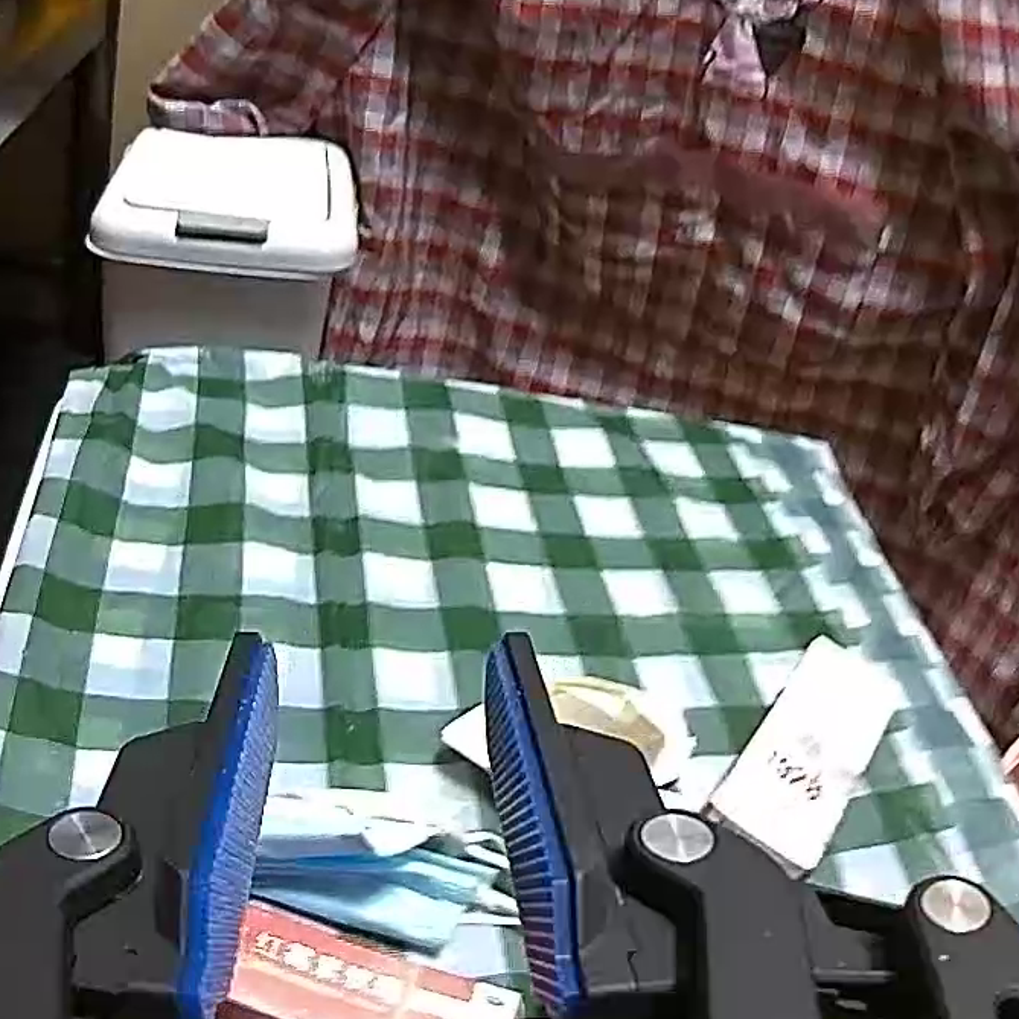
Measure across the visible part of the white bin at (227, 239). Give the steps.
Real size ≈ 18.9 cm
Opposite edges: (89, 243), (355, 241)
Size in the image = √((355 - 89)² + (243 - 241)²) = 266 px
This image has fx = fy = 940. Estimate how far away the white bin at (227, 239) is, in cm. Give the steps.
Depth = focal length · real size / size in the image = 940 · 18.9 / 266 = 66.8 cm
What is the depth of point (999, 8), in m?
0.530
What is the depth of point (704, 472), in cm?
54.0
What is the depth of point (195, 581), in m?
0.399
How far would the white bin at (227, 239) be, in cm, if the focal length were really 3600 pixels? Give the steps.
Depth = focal length · real size / size in the image = 3600 · 18.9 / 266 = 255.8 cm
